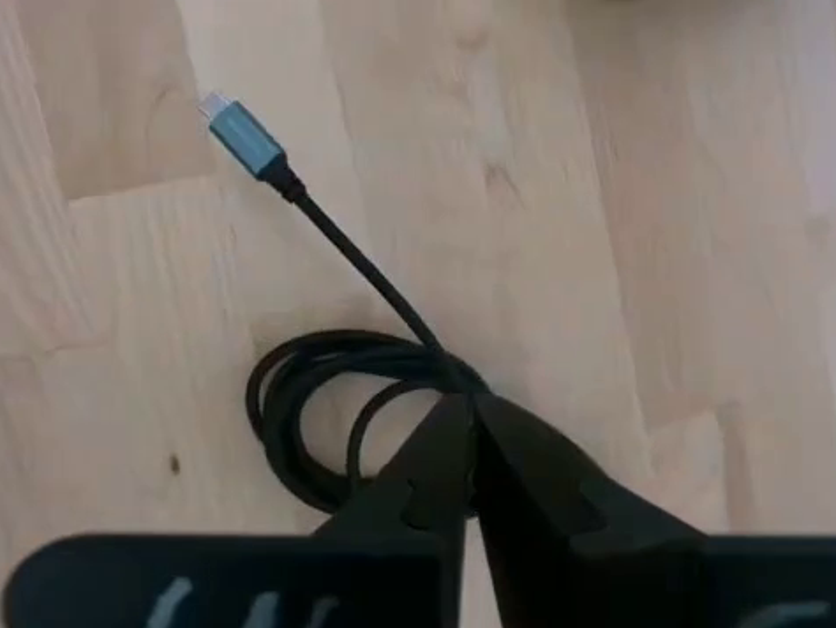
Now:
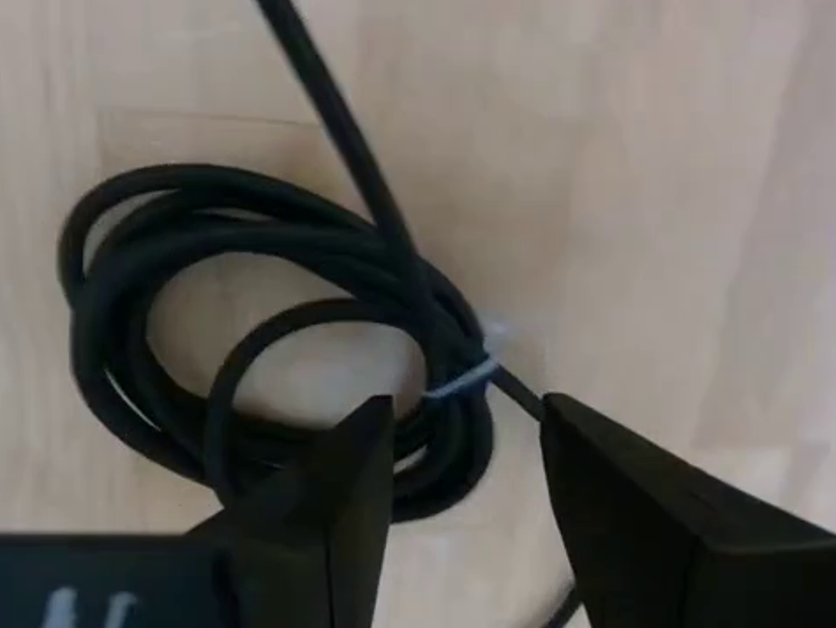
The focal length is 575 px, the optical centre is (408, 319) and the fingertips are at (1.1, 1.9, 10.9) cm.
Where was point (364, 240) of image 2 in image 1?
[406, 349]
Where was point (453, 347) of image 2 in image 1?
[470, 390]
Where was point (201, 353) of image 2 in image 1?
[330, 444]
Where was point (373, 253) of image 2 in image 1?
[412, 349]
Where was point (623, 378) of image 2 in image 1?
[581, 387]
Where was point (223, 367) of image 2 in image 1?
[346, 445]
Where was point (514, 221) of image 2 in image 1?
[484, 316]
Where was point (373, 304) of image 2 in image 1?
[415, 380]
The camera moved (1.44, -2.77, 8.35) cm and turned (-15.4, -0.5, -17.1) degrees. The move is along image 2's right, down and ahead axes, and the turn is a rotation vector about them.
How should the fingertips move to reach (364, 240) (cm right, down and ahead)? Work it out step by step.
Same point in image 1: (406, 349)
Lens distortion: small
Corrected for the turn = (406, 349) rotated by (15.4, 0.5, 17.1) degrees = (425, 194)
Parallax in x = 425 - 364 = 61 px
Pixels from centre = 425 - 408 = 17 px
Depth = (focal length × move right - pixels from centre × move ahead) / parallax = (575 × 1.44 - 17 × 8.35) / 61 = (828 - 141.95) / 61 = 686.05 / 61 = 11.2 cm
Right of the camera = (x - centre x) × depth / focal length = (364 - 408) × 11.2 / 575 = -0.9 cm
Down from the camera = (y - centre y) × depth / focal length = (240 - 319) × 11.2 / 575 = -1.5 cm
Offset = (right, down, depth) - fingertips = (-0.9, -1.5, 11.2) - (1.1, 1.9, 10.9) = (-2.0, -3.4, 0.3) cm
Would closing now pinch that exact spot? no
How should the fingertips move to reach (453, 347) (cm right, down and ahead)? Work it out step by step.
Same point in image 1: (470, 390)
Lens distortion: small
Corrected for the turn = (470, 390) rotated by (15.4, 0.5, 17.1) degrees = (474, 253)
Parallax in y = 253 - 347 = -94 px
Pixels from centre = 253 - 319 = -66 px
Depth = (focal length × move down - pixels from centre × move ahead) / parallax = (575 × (-2.77) - (-66) × 8.35) / (-94) = (-1592.75 - (-551.1)) / (-94) = -1041.65 / (-94) = 11.1 cm
Right of the camera = (x - centre x) × depth / focal length = (453 - 408) × 11.1 / 575 = 0.9 cm
Down from the camera = (y - centre y) × depth / focal length = (347 - 319) × 11.1 / 575 = 0.5 cm
Offset = (right, down, depth) - fingertips = (0.9, 0.5, 11.1) - (1.1, 1.9, 10.9) = (-0.2, -1.4, 0.2) cm
Would closing now pinch that exact spot? maybe
